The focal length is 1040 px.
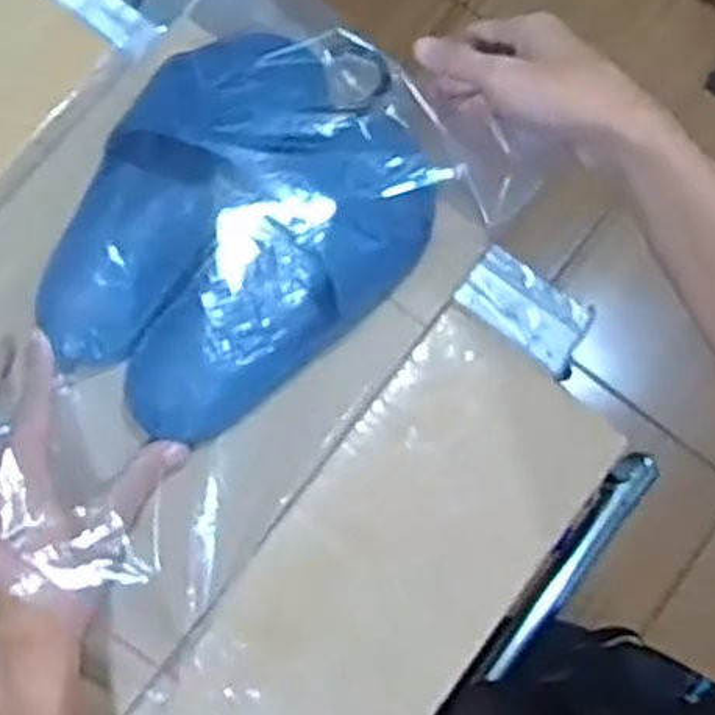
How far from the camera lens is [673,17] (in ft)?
5.90

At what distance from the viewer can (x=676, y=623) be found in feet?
4.88

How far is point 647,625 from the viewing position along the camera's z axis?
150.0 centimetres

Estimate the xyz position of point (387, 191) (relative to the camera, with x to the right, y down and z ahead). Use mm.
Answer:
(16, -93, 573)

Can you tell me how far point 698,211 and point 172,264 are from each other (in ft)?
0.90

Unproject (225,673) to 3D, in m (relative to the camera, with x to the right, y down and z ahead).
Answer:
(-0.073, 0.170, 0.577)

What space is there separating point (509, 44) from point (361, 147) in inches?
4.44

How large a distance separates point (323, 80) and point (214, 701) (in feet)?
1.20

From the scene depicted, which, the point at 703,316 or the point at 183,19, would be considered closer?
the point at 703,316

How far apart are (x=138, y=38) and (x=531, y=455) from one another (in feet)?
1.14

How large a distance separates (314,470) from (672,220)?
0.24 m

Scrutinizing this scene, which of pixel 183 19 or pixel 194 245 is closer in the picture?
pixel 194 245

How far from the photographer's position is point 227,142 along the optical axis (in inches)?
22.40

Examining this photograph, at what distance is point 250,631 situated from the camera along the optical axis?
0.59 m

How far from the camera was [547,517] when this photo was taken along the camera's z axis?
2.036 ft

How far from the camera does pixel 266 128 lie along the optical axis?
58.4cm

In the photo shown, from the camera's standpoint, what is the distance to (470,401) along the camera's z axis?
62.7 cm

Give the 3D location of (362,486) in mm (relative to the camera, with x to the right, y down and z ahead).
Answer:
(1, 73, 613)

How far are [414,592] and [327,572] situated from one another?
5.0 cm

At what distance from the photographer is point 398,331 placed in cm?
63.1
